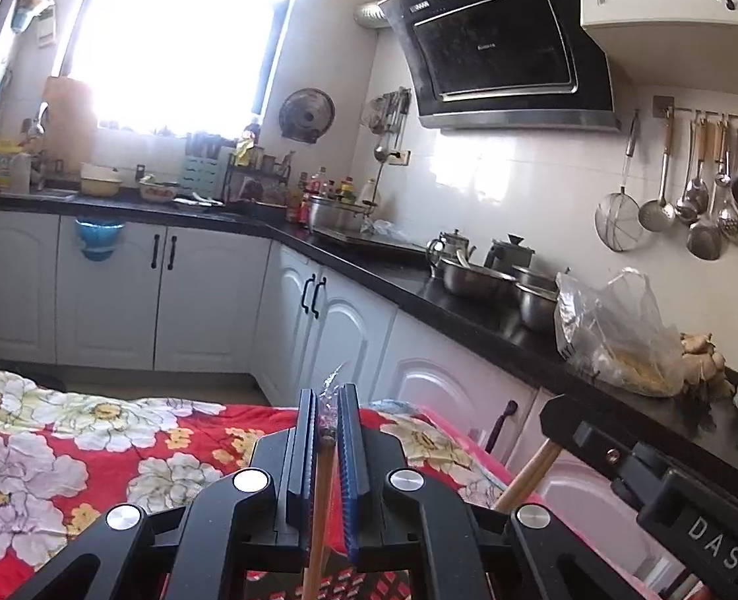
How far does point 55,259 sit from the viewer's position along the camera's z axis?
1.118 m

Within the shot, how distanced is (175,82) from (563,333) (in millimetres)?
2040

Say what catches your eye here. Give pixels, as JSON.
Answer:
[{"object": "black counter", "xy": [512, 323]}]

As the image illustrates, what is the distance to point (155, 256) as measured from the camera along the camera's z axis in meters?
1.327

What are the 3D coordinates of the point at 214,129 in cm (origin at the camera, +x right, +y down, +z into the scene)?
(-77.0, -88.7, 185.3)

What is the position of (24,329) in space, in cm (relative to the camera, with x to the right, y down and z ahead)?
(-127.5, 10.6, 111.2)

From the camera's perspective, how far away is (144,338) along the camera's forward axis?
1.398m

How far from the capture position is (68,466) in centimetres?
29.1

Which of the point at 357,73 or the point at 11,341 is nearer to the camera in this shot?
the point at 11,341

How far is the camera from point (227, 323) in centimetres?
155.6

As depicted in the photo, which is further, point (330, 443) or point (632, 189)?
point (632, 189)

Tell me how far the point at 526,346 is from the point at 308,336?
2.572 feet

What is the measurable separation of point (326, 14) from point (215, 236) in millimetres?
1507

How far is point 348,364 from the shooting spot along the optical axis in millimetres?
1053

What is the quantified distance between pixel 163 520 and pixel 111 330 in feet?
5.094

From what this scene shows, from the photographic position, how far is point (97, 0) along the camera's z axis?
1302 mm

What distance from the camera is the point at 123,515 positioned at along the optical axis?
0.200 feet

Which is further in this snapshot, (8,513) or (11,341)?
(11,341)
